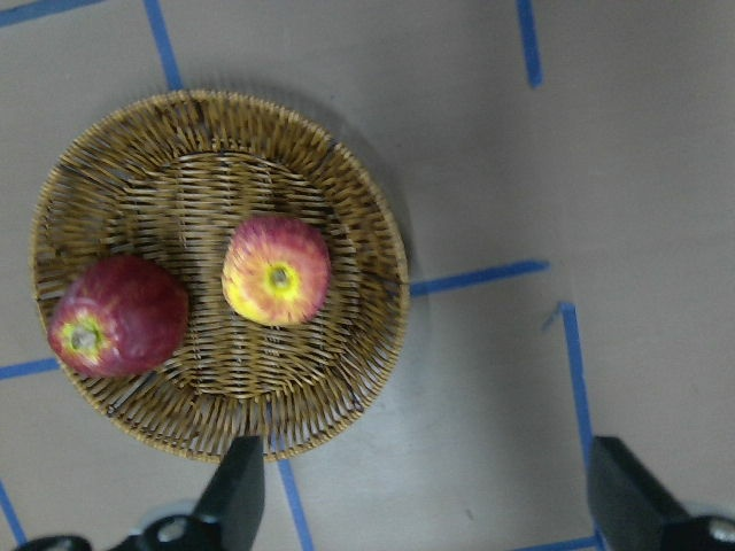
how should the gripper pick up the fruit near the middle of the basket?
gently, around its sides

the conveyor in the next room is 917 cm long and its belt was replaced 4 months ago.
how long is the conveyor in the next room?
the conveyor in the next room is 917 cm long.

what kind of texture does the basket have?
woven, like wicker

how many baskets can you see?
one

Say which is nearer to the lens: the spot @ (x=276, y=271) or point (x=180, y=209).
It's the spot @ (x=276, y=271).

